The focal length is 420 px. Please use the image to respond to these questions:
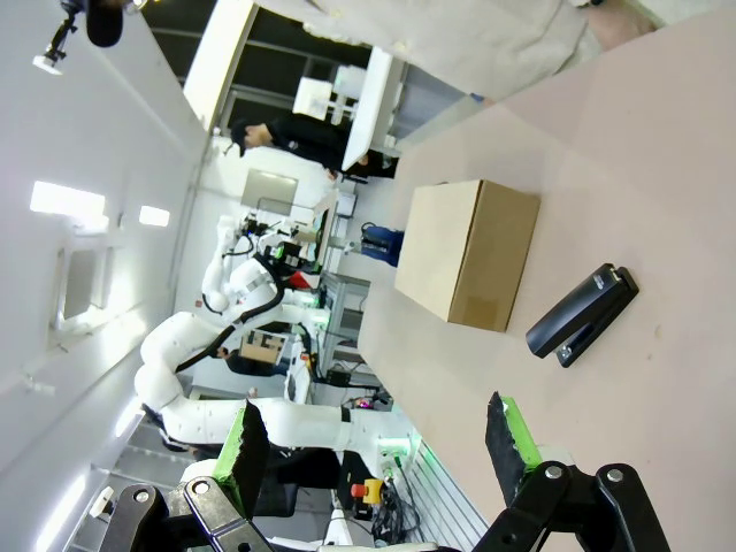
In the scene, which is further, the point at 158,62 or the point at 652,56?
the point at 158,62

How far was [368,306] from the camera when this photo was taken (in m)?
1.208

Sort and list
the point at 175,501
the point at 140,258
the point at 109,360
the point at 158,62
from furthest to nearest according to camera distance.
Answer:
1. the point at 140,258
2. the point at 109,360
3. the point at 158,62
4. the point at 175,501

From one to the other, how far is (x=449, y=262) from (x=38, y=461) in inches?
124.42

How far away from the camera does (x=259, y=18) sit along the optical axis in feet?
19.744

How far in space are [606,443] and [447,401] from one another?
0.334 metres

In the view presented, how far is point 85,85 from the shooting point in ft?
6.684

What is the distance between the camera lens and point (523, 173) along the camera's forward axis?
554 mm

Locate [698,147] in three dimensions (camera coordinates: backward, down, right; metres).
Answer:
(-0.267, -0.120, 0.286)

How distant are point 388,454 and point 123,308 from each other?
12.289 ft

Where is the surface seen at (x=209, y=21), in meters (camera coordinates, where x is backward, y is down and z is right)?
(-5.564, -4.356, -2.602)

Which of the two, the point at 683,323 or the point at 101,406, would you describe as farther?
the point at 101,406

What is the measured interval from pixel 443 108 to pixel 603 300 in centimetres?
337.9

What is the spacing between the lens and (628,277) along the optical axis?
33.5 centimetres

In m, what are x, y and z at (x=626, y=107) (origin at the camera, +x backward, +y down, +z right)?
(-0.360, -0.192, 0.276)

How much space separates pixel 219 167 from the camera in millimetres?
6031

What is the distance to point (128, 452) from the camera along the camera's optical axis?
152.62 inches

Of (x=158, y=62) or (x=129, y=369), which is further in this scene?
(x=129, y=369)

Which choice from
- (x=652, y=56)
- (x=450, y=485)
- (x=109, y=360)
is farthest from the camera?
(x=109, y=360)

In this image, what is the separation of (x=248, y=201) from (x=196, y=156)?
111.7 centimetres

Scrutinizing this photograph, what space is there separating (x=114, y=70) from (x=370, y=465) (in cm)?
301.7

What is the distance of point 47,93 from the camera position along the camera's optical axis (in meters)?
1.666

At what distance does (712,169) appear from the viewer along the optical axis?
0.828 ft
